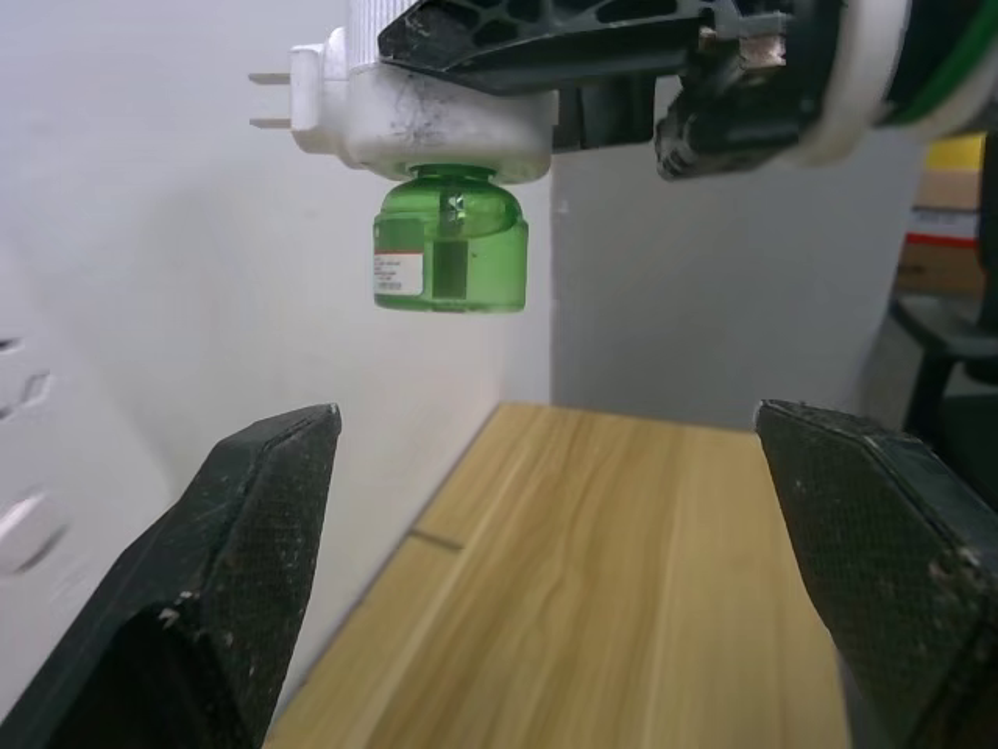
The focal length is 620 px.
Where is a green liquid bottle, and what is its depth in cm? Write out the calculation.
Position in the image: (449, 244)
Edges: (373, 238), (527, 238)
Size in the image = 527 - 373 = 154 px
Real size ≈ 3.7 cm
Distance = focal length × real size / size in the image = 620 × 3.7 / 154 = 14.9 cm
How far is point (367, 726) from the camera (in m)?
0.33
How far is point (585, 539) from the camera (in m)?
0.46
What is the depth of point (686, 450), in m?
0.55
